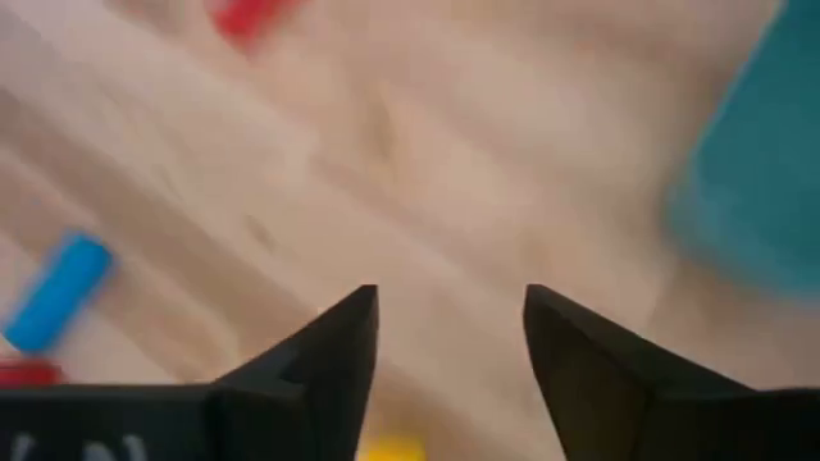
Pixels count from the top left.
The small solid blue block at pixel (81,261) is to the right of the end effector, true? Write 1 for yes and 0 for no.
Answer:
0
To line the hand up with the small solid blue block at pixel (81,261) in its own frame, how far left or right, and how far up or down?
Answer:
left 221 mm / down 50 mm
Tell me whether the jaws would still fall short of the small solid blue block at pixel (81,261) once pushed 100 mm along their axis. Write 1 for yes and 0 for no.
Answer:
1
